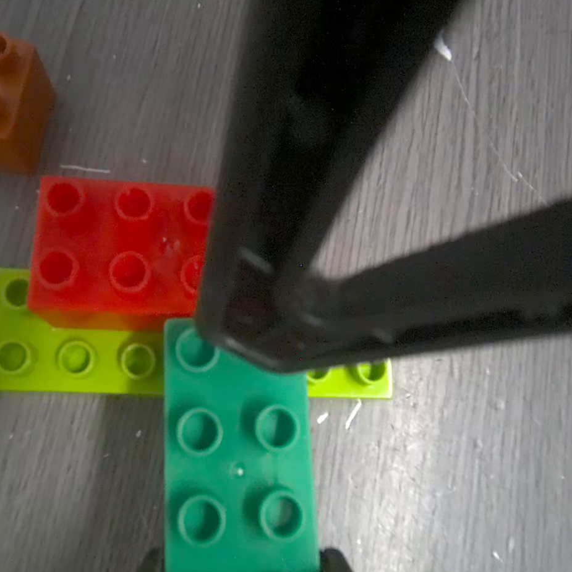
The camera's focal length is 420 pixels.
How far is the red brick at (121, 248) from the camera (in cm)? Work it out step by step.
Real size ≈ 2.9 cm
Opposite edges: (117, 315), (127, 182)
Apparent size = √((127 − 117)² + (315 − 182)²) = 133 px
Distance from the camera = focal length × real size / apparent size = 420 × 2.9 / 133 = 9.2 cm
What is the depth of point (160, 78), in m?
0.151
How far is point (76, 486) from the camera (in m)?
0.123
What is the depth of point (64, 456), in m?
0.124
